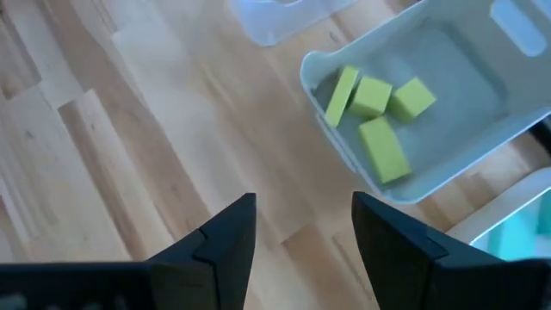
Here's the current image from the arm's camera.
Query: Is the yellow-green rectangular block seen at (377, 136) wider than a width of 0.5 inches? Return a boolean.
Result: True
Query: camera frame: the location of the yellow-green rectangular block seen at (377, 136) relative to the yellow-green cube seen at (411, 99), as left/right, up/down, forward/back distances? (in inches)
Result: left: 1.2; down: 1.4; forward: 0.3
